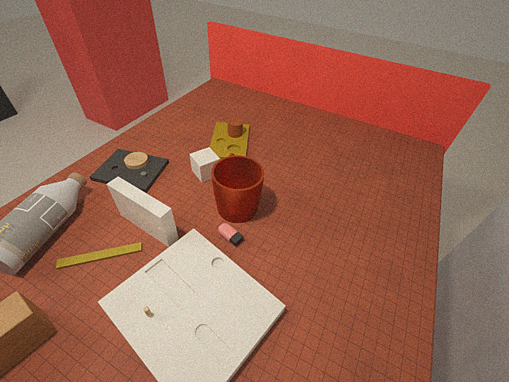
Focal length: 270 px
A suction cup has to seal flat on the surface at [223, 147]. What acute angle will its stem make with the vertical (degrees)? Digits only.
1
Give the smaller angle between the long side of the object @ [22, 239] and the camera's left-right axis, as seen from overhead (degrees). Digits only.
76
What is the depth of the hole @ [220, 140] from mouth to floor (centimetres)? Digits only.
0.5
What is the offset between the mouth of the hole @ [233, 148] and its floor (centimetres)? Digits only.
0.7
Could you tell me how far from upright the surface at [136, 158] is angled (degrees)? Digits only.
90
